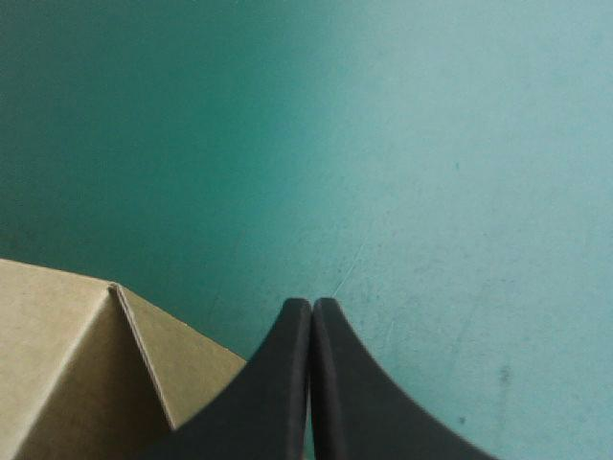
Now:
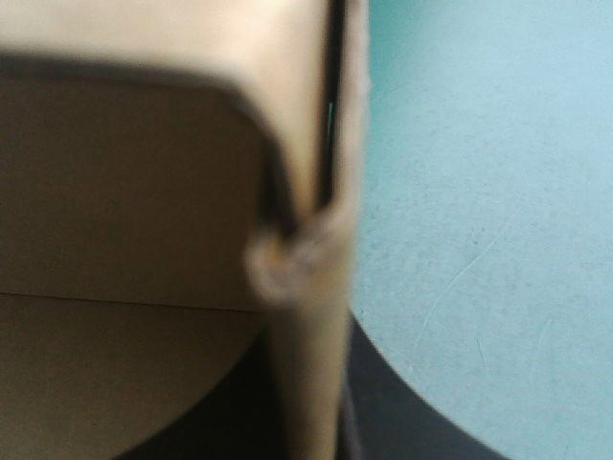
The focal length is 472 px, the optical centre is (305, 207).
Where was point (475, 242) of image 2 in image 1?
[342, 276]
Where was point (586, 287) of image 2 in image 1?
[420, 293]
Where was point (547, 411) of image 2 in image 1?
hidden
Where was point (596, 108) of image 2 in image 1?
[429, 127]
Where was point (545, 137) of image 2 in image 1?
[390, 166]
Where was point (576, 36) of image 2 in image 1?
[413, 52]
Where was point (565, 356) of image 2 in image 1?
[406, 351]
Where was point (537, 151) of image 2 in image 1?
[384, 182]
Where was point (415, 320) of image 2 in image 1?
hidden
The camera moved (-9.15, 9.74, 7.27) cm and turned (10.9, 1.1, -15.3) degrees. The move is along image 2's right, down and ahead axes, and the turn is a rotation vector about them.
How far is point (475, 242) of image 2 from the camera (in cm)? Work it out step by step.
Match in image 1: (342, 276)
Lens distortion: small
Without the rotation = (342, 276) rotated by (-10.9, -1.1, 15.3) degrees = (302, 377)
Disparity in x = 302 - 475 = -173 px
Pixels from centre = 302 - 305 = -3 px
Depth = (focal length × move right - pixels from centre × move ahead) / disparity = (472 × (-9.15) - (-3) × 7.27) / (-173) = (-4318.8 - (-21.81)) / (-173) = -4296.99 / (-173) = 24.8 cm
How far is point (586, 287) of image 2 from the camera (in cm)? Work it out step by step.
Match in image 1: (420, 293)
Lens distortion: small
Without the rotation = (420, 293) rotated by (-10.9, -1.1, 15.3) degrees = (377, 417)
Disparity in x = 377 - 586 = -209 px
Pixels from centre = 377 - 305 = 72 px
Depth = (focal length × move right - pixels from centre × move ahead) / disparity = (472 × (-9.15) - 72 × 7.27) / (-209) = (-4318.8 - 523.44) / (-209) = -4842.24 / (-209) = 23.2 cm
